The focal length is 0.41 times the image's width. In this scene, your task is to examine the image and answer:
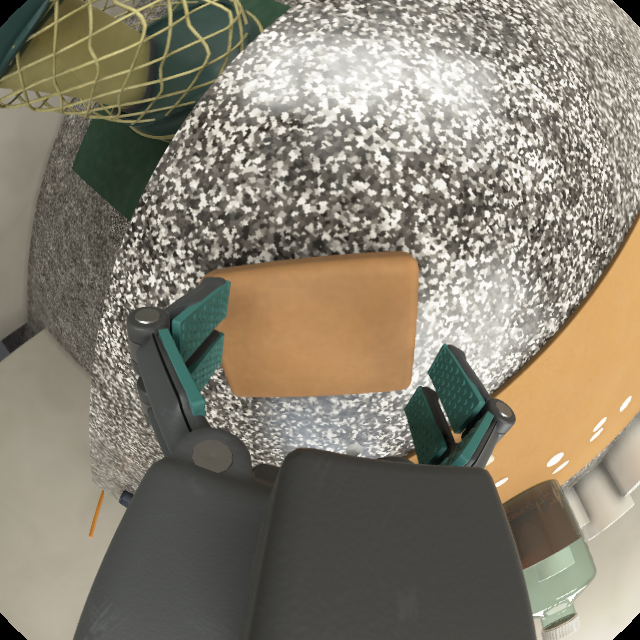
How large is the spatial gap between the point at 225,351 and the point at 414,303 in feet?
0.420

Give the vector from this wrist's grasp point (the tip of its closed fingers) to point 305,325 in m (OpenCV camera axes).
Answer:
(-0.013, -0.015, 0.025)

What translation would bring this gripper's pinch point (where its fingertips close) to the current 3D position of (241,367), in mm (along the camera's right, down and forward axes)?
(-60, 15, 42)

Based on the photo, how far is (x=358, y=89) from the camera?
0.386 feet

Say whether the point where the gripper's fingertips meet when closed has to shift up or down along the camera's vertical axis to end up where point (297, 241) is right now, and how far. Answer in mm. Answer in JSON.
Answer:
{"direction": "up", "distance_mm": 69}

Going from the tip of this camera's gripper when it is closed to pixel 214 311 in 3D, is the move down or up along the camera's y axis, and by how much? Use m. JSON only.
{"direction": "up", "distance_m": 0.022}

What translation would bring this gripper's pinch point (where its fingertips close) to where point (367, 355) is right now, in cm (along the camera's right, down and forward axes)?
(2.6, 0.5, 3.2)

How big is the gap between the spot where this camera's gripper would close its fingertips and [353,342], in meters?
0.033

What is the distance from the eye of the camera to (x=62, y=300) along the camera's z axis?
3.429ft

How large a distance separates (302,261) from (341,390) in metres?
0.093

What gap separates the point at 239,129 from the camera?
132mm

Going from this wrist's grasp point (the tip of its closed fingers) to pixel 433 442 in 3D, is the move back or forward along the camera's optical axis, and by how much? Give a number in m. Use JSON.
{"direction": "back", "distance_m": 0.027}

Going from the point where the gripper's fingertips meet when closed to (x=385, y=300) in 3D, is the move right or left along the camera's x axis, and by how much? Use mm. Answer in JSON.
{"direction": "right", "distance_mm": 34}

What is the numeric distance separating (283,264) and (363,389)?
10.1 centimetres

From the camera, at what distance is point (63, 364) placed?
3.776 feet

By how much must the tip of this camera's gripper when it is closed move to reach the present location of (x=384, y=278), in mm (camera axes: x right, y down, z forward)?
(32, -42, 9)

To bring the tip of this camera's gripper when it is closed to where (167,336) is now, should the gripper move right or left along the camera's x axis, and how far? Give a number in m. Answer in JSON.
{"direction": "left", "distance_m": 0.051}

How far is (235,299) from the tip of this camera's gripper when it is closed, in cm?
6.7

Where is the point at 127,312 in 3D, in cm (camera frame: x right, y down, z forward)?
(-17.7, -0.7, 19.6)

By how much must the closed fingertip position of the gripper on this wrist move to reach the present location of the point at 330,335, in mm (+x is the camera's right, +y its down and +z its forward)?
(2, -8, 27)
